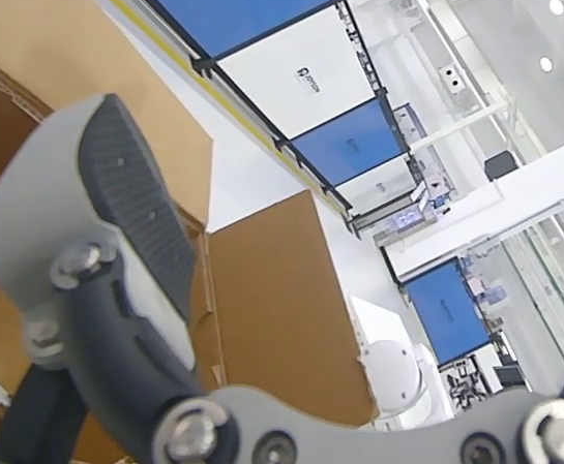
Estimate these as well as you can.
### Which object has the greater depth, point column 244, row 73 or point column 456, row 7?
point column 456, row 7

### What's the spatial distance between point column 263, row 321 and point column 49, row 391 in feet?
1.3

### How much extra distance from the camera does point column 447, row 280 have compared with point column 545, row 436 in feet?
21.2

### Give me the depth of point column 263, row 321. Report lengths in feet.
1.6

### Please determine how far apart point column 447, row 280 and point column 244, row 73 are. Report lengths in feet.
13.6

